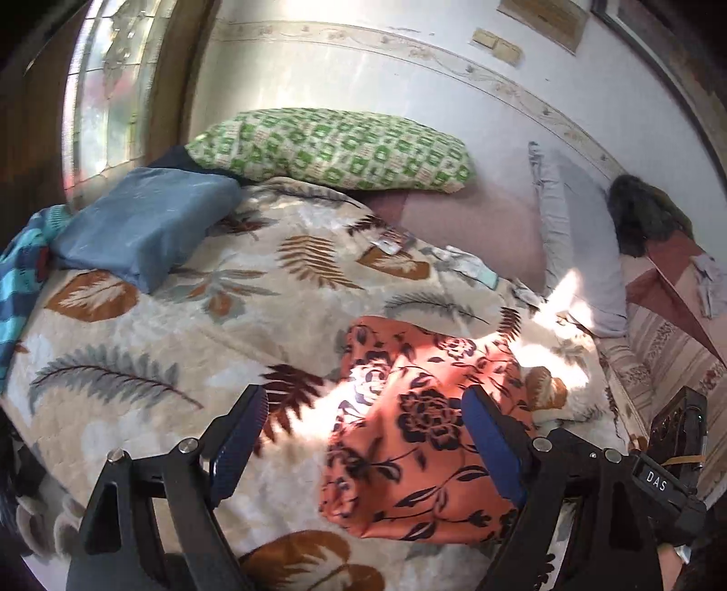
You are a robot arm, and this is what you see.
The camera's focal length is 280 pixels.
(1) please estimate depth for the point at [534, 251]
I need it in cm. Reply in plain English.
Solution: The point at [534, 251] sits 66 cm from the camera.
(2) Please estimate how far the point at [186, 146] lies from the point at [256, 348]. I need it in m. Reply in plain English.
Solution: The point at [186, 146] and the point at [256, 348] are 0.54 m apart.
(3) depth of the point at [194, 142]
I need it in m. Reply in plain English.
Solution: The camera sees the point at [194, 142] at a depth of 0.46 m.
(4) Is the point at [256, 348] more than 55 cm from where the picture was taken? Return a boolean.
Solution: False
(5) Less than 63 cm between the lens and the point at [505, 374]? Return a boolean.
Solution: True
